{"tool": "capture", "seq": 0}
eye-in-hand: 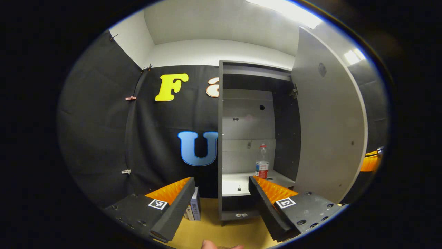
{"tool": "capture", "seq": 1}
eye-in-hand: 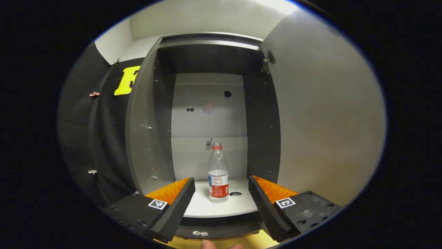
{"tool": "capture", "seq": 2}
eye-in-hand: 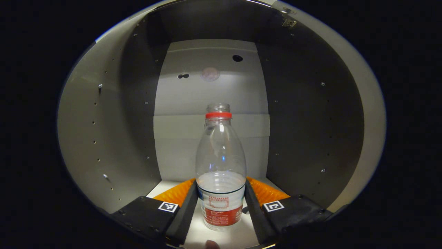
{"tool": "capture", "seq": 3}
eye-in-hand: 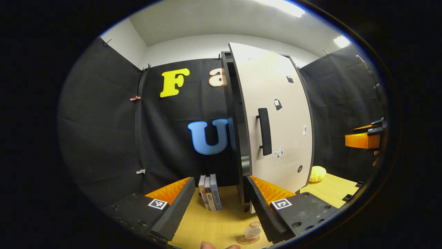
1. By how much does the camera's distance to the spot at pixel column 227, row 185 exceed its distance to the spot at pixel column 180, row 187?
The depth gap between the spot at pixel column 180, row 187 and the farther spot at pixel column 227, row 185 is 69.5 centimetres.
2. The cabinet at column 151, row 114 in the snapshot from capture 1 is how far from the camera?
From the lens, the cabinet at column 151, row 114 in the snapshot from capture 1 is about 27.6 centimetres away.
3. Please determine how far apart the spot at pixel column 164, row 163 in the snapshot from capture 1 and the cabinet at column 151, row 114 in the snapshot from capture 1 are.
Taking depth into account, the spot at pixel column 164, row 163 in the snapshot from capture 1 and the cabinet at column 151, row 114 in the snapshot from capture 1 are 20.1 centimetres apart.
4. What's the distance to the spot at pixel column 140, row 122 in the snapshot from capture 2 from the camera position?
From the lens, the spot at pixel column 140, row 122 in the snapshot from capture 2 is about 21.4 centimetres away.
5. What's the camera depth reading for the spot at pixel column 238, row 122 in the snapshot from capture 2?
The distance from the camera to the spot at pixel column 238, row 122 in the snapshot from capture 2 is 27.0 centimetres.
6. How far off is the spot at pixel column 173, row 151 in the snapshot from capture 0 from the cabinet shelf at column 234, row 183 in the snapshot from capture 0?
Measured in 3D, the distance from the cabinet shelf at column 234, row 183 in the snapshot from capture 0 to the spot at pixel column 173, row 151 in the snapshot from capture 0 is 52.7 centimetres.
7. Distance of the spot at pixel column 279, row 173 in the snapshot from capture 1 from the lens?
Along the camera's viewing axis, the spot at pixel column 279, row 173 in the snapshot from capture 1 is 22.5 centimetres out.
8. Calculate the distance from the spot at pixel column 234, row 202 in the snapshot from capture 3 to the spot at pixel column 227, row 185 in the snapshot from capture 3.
The segment joining the spot at pixel column 234, row 202 in the snapshot from capture 3 and the spot at pixel column 227, row 185 in the snapshot from capture 3 has a length of 25.8 centimetres.
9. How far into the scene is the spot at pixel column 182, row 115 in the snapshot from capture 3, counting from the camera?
The spot at pixel column 182, row 115 in the snapshot from capture 3 appears at a camera distance of 82.8 centimetres.
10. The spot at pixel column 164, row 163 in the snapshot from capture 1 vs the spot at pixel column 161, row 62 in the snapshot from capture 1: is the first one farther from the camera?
yes
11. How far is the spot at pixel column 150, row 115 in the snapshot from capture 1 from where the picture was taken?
The spot at pixel column 150, row 115 in the snapshot from capture 1 has a depth from the camera of 26.4 centimetres.
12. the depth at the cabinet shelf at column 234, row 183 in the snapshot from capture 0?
The scene depth at the cabinet shelf at column 234, row 183 in the snapshot from capture 0 is 46.2 centimetres.
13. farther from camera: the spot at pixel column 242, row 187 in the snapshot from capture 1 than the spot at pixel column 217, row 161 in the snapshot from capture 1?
yes
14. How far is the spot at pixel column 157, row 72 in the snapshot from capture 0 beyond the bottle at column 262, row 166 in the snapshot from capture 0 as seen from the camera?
The spot at pixel column 157, row 72 in the snapshot from capture 0 sits deeper in the scene than the bottle at column 262, row 166 in the snapshot from capture 0, by 39.0 centimetres.
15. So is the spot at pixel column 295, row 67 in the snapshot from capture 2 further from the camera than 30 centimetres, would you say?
no
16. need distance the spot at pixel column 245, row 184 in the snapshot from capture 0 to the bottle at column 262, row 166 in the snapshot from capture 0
The distance separating the spot at pixel column 245, row 184 in the snapshot from capture 0 and the bottle at column 262, row 166 in the snapshot from capture 0 is roughly 12.6 centimetres.
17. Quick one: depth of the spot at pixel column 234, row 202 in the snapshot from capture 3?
The depth of the spot at pixel column 234, row 202 in the snapshot from capture 3 is 55.1 centimetres.
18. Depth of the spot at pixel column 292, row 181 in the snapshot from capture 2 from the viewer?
The distance from the camera to the spot at pixel column 292, row 181 in the snapshot from capture 2 is 16.4 centimetres.
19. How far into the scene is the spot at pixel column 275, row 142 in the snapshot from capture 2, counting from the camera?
Looking through the camera, the spot at pixel column 275, row 142 in the snapshot from capture 2 is about 24.9 centimetres away.
